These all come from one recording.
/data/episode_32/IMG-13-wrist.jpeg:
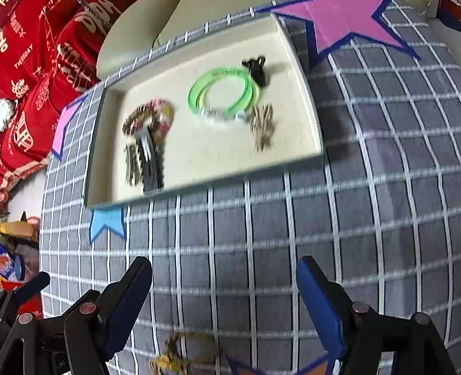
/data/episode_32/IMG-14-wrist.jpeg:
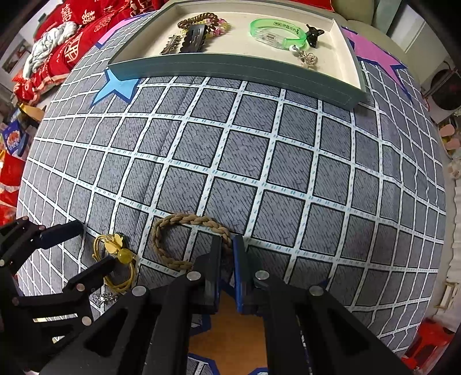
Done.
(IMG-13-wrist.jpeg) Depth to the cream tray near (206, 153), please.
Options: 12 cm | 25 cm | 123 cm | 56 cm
25 cm

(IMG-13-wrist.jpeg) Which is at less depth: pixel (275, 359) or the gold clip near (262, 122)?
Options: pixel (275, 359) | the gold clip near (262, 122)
pixel (275, 359)

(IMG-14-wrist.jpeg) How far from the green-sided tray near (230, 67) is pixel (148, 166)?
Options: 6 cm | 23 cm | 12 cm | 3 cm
12 cm

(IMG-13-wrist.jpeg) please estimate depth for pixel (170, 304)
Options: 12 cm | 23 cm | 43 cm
23 cm

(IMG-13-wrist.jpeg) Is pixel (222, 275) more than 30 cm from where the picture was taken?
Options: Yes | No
No

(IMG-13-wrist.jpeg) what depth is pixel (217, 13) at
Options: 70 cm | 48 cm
48 cm

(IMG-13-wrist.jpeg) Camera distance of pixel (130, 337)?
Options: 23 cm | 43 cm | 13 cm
23 cm

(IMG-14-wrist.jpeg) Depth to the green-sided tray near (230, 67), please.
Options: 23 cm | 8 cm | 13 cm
13 cm

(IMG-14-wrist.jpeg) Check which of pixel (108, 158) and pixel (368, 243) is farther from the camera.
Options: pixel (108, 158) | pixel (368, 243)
pixel (108, 158)

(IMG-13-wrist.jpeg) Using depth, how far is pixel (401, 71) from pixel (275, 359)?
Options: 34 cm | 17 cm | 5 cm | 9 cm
34 cm

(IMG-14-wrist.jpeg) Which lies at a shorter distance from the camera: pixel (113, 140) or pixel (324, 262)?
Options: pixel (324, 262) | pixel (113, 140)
pixel (324, 262)

